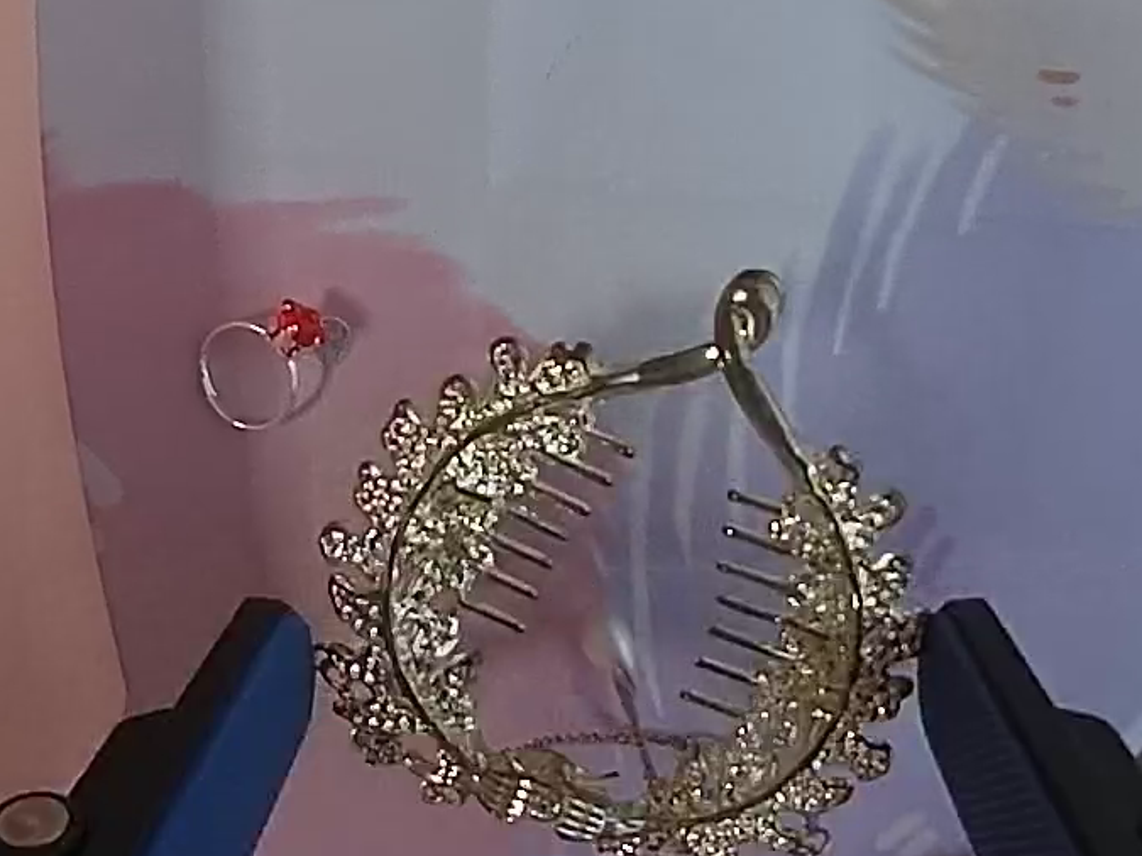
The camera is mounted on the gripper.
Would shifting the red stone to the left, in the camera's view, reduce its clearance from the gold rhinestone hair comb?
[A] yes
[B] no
[B] no
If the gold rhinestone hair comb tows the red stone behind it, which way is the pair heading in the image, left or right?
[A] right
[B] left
[A] right
